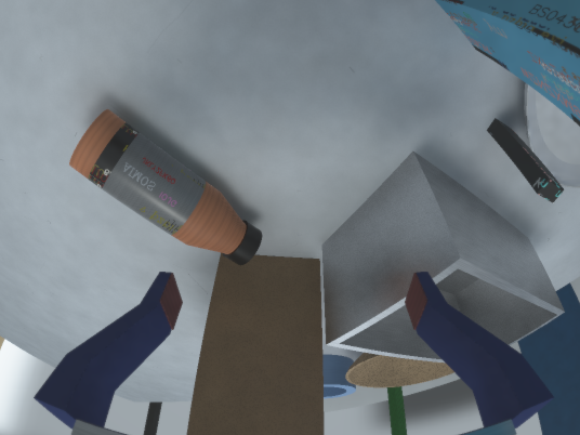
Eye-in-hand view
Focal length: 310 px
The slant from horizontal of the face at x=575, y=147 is 0°.
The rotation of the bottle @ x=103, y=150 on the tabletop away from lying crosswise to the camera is 45°.
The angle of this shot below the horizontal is 45°.
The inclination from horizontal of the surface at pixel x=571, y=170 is 20°.
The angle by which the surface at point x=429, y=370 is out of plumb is 43°.
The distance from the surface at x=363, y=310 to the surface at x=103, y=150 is 174 mm.
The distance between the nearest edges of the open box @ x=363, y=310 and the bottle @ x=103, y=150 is 54 mm.
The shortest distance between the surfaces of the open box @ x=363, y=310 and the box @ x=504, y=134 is 43 mm.
